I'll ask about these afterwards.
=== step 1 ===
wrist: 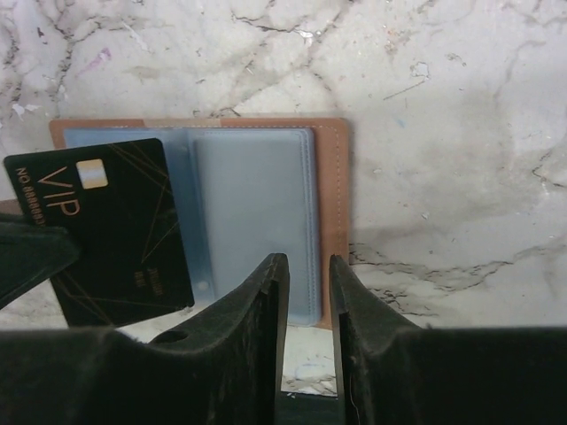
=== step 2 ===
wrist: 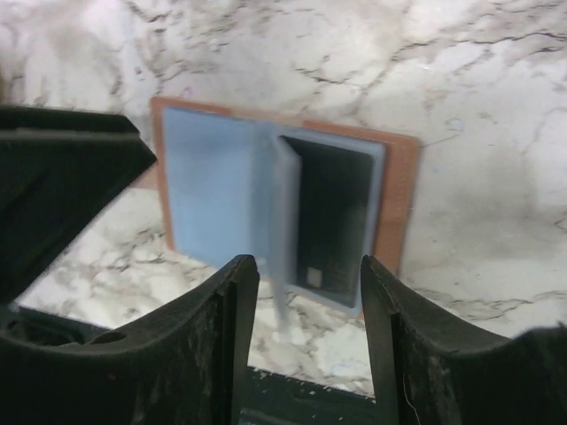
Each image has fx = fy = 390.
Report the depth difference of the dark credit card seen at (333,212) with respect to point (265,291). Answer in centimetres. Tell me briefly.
-4.8 centimetres, approximately.

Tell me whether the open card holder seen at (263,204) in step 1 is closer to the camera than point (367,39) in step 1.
no

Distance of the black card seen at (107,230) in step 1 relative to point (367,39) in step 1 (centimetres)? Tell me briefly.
I get 13.1 centimetres.

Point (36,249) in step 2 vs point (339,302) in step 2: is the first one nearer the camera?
yes

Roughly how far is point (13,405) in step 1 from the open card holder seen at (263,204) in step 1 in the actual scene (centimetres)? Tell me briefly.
It's about 15.0 centimetres.

